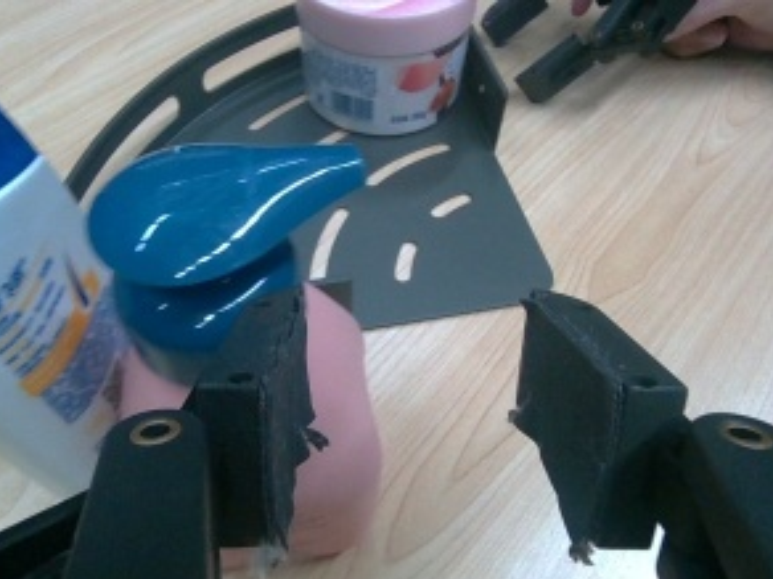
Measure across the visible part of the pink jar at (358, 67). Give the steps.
Actual size ≈ 8.6 cm
Opposite edges: (303, 67), (461, 67)
Apparent size = 461 - 303 = 158 px
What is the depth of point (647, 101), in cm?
35.1
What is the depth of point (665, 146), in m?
0.328
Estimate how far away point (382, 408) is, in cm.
23.6
